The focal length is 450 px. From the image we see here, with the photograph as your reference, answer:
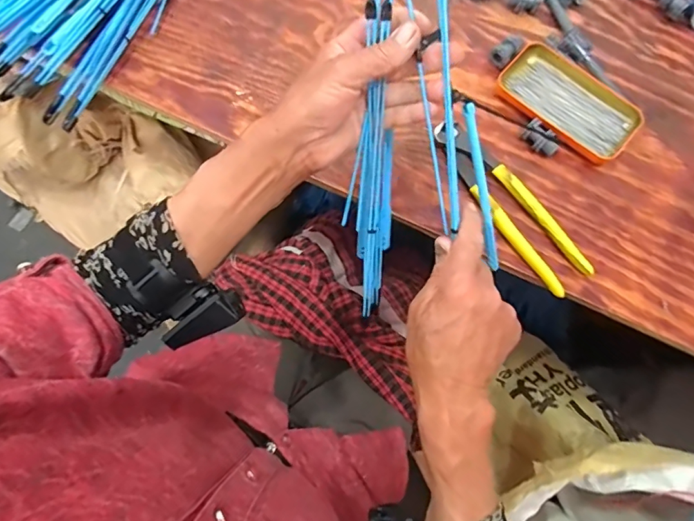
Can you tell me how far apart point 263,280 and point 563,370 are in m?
0.59

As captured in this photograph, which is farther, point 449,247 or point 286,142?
point 449,247

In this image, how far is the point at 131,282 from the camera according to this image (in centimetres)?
35.3

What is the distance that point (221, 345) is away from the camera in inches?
23.37

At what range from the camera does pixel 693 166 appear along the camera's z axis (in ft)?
1.61

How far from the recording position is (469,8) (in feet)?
1.76

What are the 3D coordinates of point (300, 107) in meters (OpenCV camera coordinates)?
(-0.032, -0.106, 0.315)

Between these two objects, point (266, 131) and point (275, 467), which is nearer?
point (266, 131)

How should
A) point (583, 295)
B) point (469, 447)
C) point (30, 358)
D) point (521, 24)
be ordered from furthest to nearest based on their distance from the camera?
point (521, 24) → point (583, 295) → point (469, 447) → point (30, 358)

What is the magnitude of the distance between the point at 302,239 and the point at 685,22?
55.7 centimetres

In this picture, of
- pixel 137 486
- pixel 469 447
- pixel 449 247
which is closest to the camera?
pixel 137 486

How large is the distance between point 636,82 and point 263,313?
1.723 feet

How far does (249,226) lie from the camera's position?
0.37m

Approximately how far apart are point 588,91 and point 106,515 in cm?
56.2

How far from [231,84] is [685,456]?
0.65 meters

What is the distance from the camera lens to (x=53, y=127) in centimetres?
80.0

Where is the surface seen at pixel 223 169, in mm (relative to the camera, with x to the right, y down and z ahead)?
(-92, -67, 338)

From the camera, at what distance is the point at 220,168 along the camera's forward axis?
33.8 centimetres

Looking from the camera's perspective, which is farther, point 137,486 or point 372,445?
point 372,445

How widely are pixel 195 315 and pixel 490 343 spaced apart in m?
0.23

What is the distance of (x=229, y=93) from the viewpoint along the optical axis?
492mm

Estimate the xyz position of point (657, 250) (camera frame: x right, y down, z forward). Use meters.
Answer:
(0.310, -0.010, 0.453)

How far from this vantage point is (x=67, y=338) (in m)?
0.30
